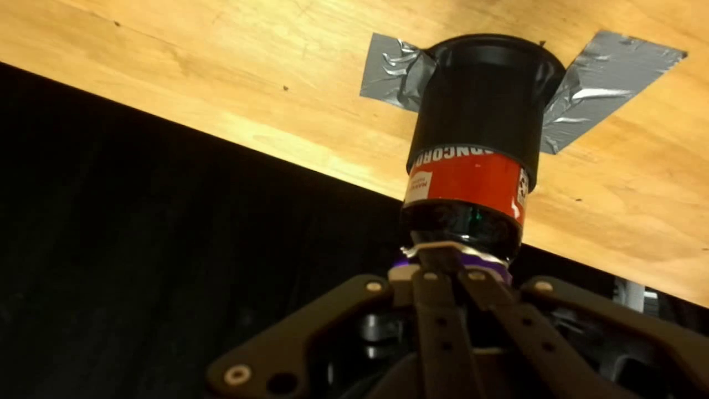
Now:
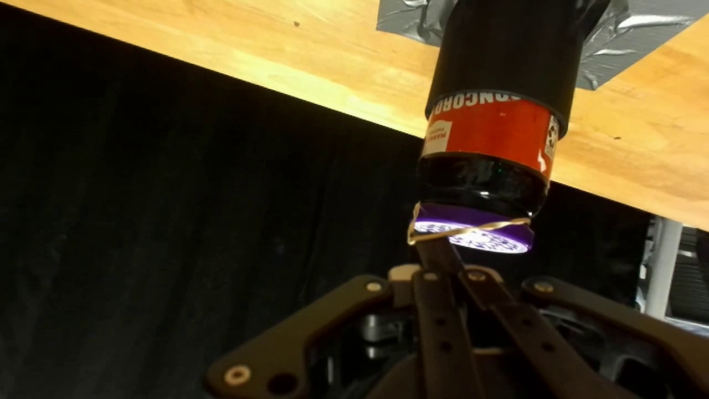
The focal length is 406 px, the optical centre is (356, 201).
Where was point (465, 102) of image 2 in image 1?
[444, 155]
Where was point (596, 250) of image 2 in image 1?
hidden
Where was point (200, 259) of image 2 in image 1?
[166, 324]
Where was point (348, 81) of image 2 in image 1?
[330, 142]
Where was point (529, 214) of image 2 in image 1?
[507, 259]
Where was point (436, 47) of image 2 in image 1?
[414, 112]
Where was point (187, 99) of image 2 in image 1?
[167, 160]
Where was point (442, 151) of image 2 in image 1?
[423, 198]
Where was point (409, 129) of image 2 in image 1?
[386, 190]
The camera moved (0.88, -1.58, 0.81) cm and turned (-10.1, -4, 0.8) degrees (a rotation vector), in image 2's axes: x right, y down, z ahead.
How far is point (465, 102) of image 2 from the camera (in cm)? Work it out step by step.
Match in image 1: (444, 155)
Lens distortion: small
Without the rotation = (444, 155) rotated by (10.1, 4, -0.8) degrees = (477, 77)
Shift in y = 77 − 102 = -25 px
Pixels from centre = 77 − 201 = -124 px
Depth = (focal length × move down − pixels from centre × move ahead) / shift = (406 × (-1.58) − (-124) × 0.81) / (-25) = (-641.48 − (-100.44)) / (-25) = -541.04 / (-25) = 21.6 cm
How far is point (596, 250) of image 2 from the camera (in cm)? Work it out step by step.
Match in image 1: hidden, so can't triangulate
Depth ≈ 85.4 cm
